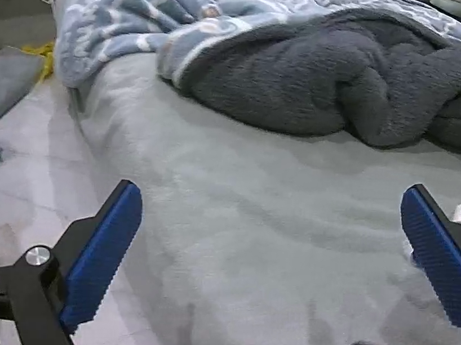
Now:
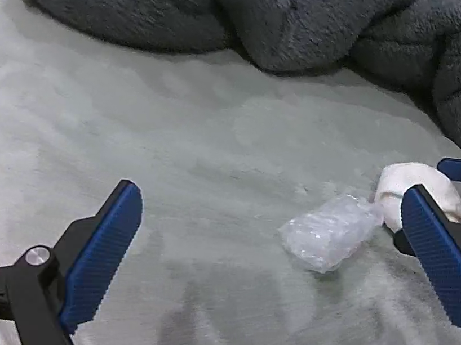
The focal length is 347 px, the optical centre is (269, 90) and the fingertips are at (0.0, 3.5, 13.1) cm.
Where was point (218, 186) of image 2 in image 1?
[360, 223]
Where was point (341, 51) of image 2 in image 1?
[423, 129]
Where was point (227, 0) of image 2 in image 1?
[346, 98]
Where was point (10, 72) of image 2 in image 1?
[190, 150]
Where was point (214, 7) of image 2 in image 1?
[336, 102]
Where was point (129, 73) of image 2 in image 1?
[284, 152]
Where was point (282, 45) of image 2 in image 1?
[383, 128]
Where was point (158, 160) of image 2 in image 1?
[322, 209]
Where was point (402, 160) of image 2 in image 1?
out of view
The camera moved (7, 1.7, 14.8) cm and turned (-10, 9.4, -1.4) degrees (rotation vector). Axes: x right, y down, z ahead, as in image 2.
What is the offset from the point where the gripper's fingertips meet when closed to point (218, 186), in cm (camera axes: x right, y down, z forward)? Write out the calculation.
Match in image 1: (360, 223)
Lens distortion: too large to triangulate
Depth ~ 22.1 cm
Right of the camera ~ -3.3 cm
Down from the camera ~ 6.3 cm
From the fingertips = (right, down, depth) - fingertips = (-3.3, 6.3, 22.1) - (0.0, 3.5, 13.1) = (-3.3, 2.8, 9.0) cm
Between the fingers? no
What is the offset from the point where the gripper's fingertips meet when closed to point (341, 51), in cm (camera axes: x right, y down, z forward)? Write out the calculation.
Match in image 1: (423, 129)
Lens distortion: too large to triangulate
Depth ~ 36.2 cm
Right of the camera ~ 7.7 cm
Down from the camera ~ -4.1 cm
From the fingertips = (right, down, depth) - fingertips = (7.7, -4.1, 36.2) - (0.0, 3.5, 13.1) = (7.7, -7.6, 23.1) cm
Between the fingers? no
